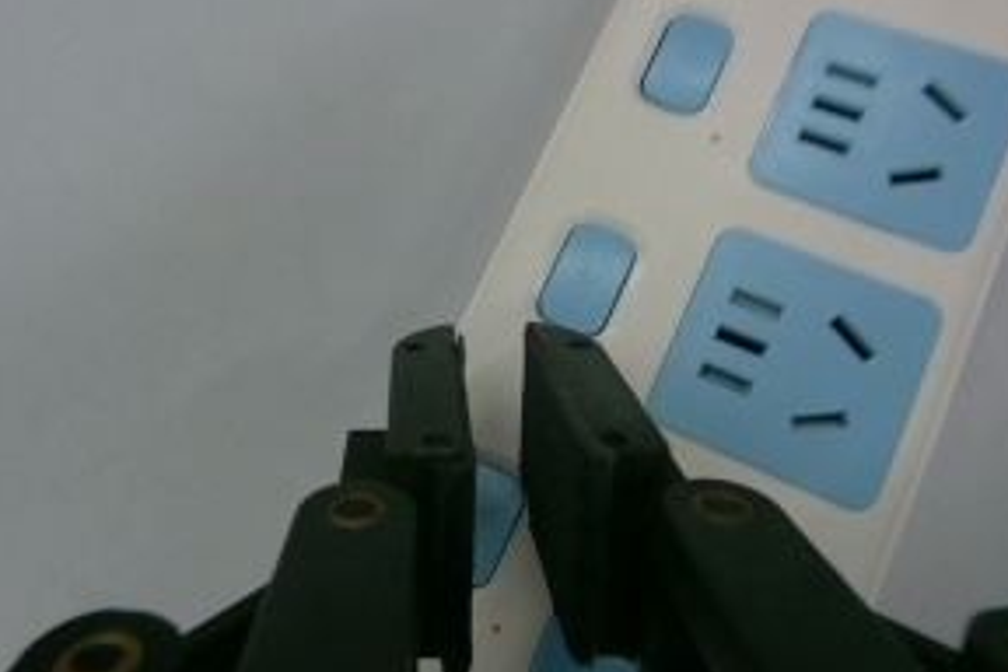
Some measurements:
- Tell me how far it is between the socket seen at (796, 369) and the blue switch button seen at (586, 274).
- about 3.5 centimeters
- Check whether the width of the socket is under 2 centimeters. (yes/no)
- no
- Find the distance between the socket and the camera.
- about 11.4 centimeters
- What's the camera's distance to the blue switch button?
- about 12.3 centimeters
